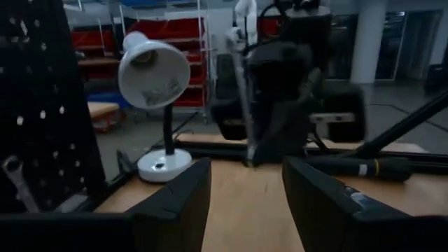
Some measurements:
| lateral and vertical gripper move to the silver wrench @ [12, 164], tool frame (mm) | left: 288, then down: 89 |
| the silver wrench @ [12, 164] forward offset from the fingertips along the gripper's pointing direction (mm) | 160 |
